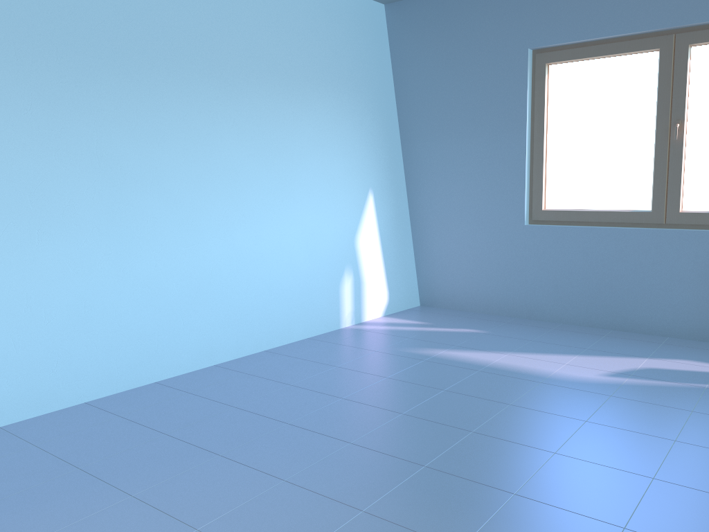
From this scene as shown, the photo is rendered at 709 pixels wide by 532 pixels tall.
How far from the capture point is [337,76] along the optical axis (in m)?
4.53

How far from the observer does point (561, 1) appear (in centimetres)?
422

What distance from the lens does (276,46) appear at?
13.3ft

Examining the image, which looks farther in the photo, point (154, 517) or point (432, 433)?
point (432, 433)

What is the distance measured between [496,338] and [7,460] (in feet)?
9.46

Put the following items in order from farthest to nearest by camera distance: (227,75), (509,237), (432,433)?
1. (509,237)
2. (227,75)
3. (432,433)

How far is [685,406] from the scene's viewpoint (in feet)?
9.35

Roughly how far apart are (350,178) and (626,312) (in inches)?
84.9

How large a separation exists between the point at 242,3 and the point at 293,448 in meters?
2.77

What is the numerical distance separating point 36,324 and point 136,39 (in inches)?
60.7

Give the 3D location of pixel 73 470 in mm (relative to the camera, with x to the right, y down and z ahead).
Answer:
(-1060, 773, 2319)

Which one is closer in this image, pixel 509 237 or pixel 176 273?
pixel 176 273

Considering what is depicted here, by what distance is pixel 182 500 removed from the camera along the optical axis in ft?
6.85

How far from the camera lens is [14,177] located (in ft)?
8.92

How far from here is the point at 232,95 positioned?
3.72 metres

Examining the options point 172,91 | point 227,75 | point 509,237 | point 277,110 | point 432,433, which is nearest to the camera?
point 432,433

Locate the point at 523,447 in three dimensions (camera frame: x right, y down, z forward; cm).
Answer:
(67, 72, 245)

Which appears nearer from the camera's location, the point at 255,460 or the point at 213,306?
the point at 255,460

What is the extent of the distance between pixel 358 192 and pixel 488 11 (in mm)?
1645

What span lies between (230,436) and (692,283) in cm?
307

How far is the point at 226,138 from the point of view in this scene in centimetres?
366

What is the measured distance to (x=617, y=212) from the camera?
4.21m

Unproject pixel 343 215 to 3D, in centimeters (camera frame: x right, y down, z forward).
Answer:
(-8, -37, 449)
